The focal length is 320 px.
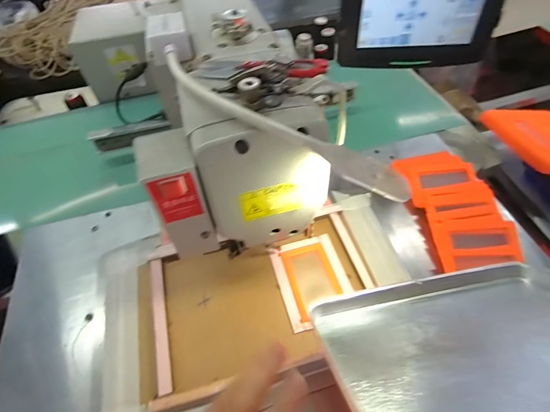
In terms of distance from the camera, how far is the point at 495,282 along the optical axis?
0.347 metres

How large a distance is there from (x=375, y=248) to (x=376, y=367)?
226mm

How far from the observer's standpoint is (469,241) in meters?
0.440

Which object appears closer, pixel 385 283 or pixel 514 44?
pixel 385 283

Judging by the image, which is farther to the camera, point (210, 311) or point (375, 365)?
point (210, 311)

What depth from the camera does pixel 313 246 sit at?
46.5 cm

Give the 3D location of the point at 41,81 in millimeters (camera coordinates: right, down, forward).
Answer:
(-668, -356, 913)

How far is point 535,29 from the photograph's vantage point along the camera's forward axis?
1.013 metres

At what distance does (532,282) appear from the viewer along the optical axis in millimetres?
339

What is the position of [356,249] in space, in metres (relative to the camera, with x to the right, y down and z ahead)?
(0.115, 0.062, 0.453)

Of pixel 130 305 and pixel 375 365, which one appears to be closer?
pixel 375 365

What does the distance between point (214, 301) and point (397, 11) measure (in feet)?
1.470

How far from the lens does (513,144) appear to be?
62.9 cm

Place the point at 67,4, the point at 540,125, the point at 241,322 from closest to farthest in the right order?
the point at 241,322 < the point at 540,125 < the point at 67,4

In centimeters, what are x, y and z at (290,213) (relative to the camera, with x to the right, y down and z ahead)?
(1.6, 0.8, 31.7)

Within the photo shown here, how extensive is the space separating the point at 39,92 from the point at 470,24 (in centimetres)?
106.4

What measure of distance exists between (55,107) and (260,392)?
1.009 metres

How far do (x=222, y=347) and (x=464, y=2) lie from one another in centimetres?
52.7

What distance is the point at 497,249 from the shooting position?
0.433 meters

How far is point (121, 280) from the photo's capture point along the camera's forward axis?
0.439 m

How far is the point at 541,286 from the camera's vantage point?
1.088 ft

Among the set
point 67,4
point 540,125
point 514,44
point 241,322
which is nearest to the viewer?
point 241,322
